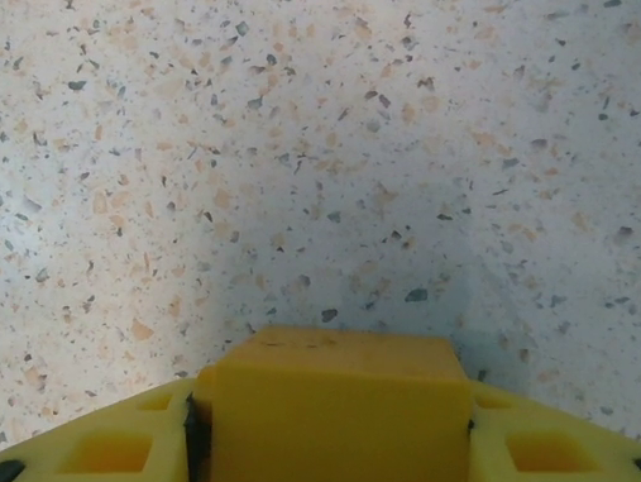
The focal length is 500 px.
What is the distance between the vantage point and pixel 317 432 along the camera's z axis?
0.244ft

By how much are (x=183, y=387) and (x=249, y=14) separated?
0.079m

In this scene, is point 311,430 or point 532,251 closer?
point 311,430

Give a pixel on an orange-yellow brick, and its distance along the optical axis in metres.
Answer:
[334, 420], 0.074 metres

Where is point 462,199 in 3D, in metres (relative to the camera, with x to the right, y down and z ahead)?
(0.029, -0.009, 0.101)

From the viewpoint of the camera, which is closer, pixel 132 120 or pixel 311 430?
pixel 311 430

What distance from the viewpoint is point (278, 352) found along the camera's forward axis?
0.276ft

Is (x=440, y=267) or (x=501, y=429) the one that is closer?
(x=501, y=429)

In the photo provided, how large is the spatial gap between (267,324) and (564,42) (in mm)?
84

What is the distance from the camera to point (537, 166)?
0.324ft

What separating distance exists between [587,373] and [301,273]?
0.060 meters

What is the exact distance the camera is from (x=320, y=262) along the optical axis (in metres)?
0.106

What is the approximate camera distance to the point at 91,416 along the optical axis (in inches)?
2.90

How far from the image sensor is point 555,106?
9.8 cm

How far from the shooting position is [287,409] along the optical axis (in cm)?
7.5

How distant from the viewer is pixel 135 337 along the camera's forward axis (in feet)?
0.368

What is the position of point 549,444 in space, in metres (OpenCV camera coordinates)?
(0.031, 0.028, 0.069)

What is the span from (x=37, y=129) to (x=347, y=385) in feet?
0.313
